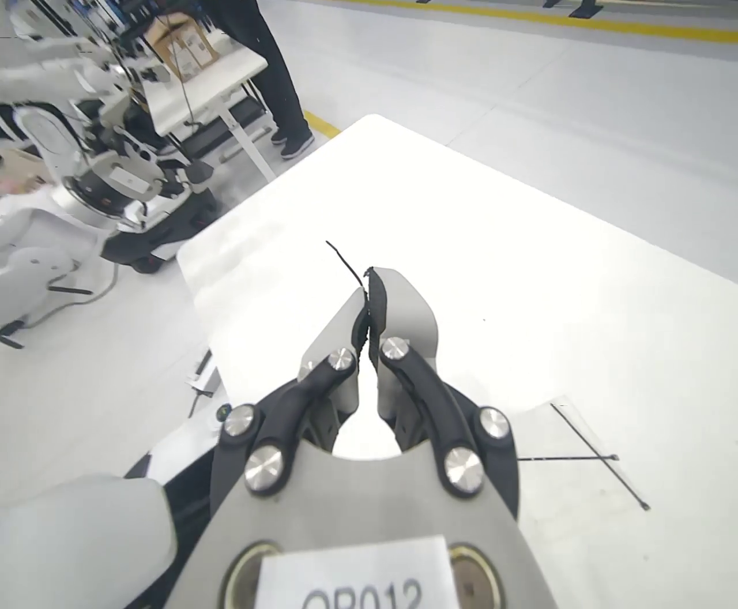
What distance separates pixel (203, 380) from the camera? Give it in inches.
43.4 in

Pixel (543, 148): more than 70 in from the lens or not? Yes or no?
no

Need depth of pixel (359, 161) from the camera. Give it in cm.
56.5 cm

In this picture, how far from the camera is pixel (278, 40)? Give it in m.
2.718 m

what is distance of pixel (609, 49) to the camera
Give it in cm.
138.9 cm

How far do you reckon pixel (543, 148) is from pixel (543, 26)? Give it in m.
1.058 m

